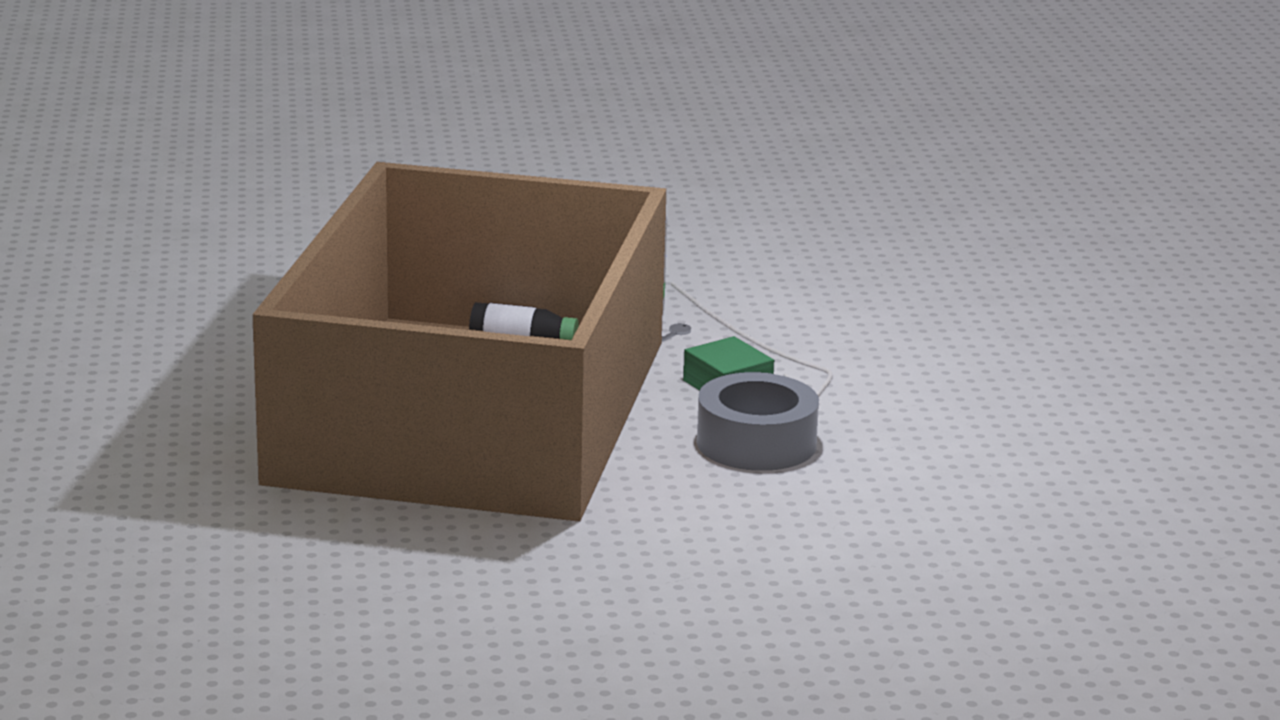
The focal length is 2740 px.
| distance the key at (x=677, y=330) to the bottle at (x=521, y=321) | 0.18 metres |
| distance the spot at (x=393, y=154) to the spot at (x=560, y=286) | 0.57 metres |
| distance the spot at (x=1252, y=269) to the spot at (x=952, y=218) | 0.34 metres |
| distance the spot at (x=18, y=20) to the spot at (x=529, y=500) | 1.59 metres |
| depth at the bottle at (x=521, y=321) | 2.75 metres |
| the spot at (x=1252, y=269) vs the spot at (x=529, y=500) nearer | the spot at (x=529, y=500) |
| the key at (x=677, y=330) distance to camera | 2.83 metres |
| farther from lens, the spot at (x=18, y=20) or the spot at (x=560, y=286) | the spot at (x=18, y=20) |
